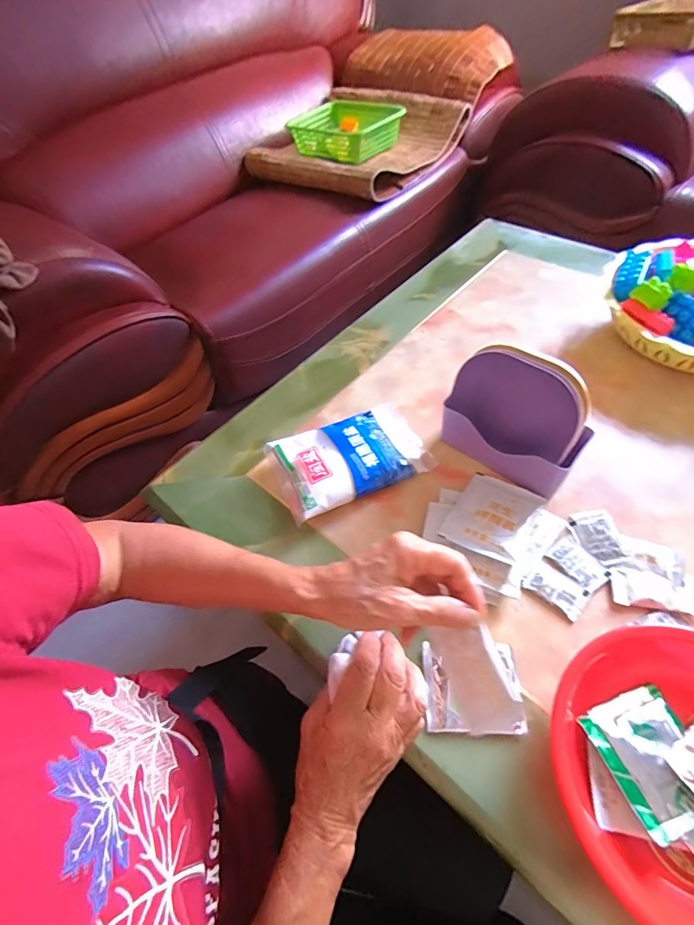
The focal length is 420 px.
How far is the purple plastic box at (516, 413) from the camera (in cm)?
43.5
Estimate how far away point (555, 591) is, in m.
0.39
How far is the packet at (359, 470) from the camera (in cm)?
49.1
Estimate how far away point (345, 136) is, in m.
1.16
